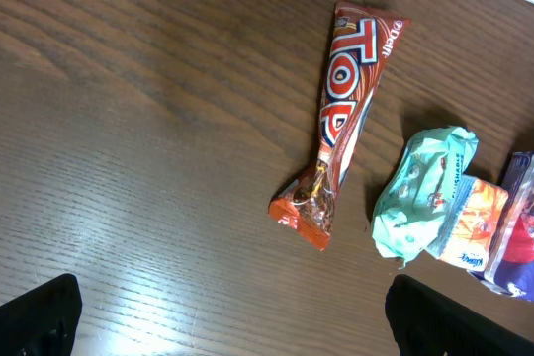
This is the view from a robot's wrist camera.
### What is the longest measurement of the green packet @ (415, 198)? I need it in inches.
about 4.2 in

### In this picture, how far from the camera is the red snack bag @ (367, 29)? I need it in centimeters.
about 21.0 cm

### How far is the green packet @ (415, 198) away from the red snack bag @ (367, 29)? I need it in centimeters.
about 12.8 cm

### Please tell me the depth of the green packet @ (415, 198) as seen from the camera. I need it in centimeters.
about 24.2 cm

